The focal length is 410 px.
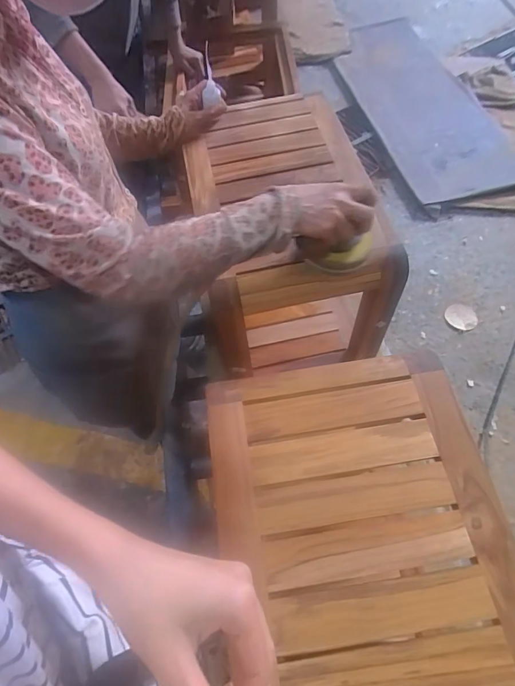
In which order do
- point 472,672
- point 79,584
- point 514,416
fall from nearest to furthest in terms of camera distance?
1. point 79,584
2. point 472,672
3. point 514,416

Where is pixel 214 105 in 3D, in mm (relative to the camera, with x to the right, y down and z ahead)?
(-81, -452, 771)

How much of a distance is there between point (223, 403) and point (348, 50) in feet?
8.58

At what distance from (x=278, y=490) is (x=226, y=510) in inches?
2.43

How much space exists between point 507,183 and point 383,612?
199.7cm

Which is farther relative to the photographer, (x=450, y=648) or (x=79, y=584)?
(x=450, y=648)

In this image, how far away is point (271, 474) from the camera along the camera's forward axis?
462 millimetres

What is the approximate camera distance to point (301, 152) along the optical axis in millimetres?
739

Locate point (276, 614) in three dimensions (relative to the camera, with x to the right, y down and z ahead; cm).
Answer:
(1.9, 26.4, 39.5)

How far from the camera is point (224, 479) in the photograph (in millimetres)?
458

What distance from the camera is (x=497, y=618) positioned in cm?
38.5

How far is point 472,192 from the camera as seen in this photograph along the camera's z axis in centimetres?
179.0

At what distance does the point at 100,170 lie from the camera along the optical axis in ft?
1.57

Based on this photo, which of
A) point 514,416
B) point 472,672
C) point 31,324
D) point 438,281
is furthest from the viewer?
point 438,281

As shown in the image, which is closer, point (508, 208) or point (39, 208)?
point (39, 208)

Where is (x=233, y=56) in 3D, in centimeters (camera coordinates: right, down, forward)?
(-8.4, -101.1, 143.2)

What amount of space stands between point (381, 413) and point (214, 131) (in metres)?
0.63

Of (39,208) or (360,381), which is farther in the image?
(360,381)

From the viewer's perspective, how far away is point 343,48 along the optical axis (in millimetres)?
2299

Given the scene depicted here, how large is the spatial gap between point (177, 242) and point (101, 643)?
1.211 feet

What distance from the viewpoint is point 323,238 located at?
537 millimetres

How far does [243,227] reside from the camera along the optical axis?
0.49 m

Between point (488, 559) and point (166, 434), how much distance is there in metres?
0.74
